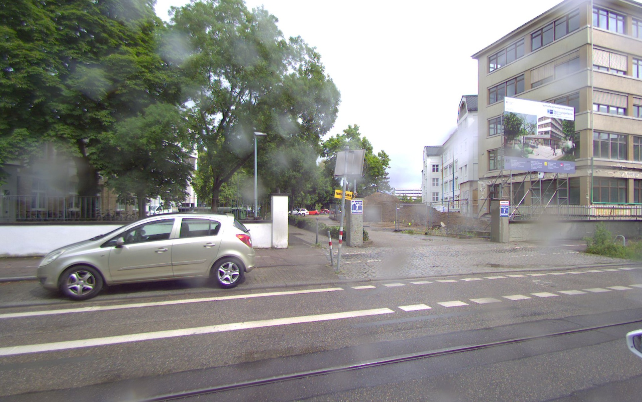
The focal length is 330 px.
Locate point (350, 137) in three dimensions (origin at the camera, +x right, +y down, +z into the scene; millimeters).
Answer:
(3601, -8329, 43412)

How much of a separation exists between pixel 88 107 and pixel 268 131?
895cm

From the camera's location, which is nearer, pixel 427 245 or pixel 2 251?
pixel 2 251

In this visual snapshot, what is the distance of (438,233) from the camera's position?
18922mm

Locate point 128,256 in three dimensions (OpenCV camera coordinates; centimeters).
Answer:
(-357, 92, 603)

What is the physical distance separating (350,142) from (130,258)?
3618 centimetres

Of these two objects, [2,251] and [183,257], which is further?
[2,251]

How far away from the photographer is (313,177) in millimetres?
22335

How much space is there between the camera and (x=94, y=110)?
1642cm

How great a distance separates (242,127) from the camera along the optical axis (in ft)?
53.5

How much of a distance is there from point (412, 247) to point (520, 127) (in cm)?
950

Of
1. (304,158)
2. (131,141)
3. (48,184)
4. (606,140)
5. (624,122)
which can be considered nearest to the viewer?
(131,141)

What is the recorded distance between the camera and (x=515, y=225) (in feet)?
51.8

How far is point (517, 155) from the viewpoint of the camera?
1651 cm

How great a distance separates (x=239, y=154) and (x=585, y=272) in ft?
50.1

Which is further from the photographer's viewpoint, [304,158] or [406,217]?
[406,217]

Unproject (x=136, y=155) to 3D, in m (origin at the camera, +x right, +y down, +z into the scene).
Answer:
(-9.96, -2.43, 17.52)

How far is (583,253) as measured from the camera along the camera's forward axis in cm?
1226

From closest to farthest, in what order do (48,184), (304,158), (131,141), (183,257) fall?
(183,257) < (131,141) < (304,158) < (48,184)

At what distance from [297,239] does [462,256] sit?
6550 millimetres

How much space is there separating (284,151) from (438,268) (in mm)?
10939

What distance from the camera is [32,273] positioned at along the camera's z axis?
9592 millimetres

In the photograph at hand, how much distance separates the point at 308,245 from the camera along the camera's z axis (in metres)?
12.4
